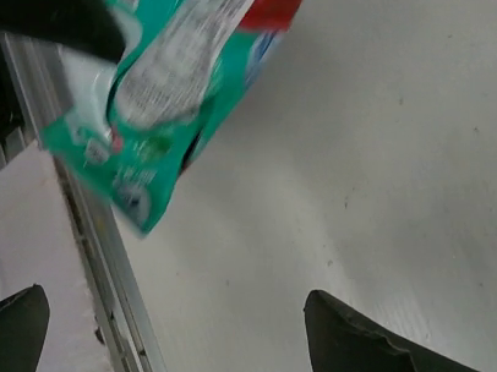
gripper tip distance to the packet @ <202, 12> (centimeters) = 9.0
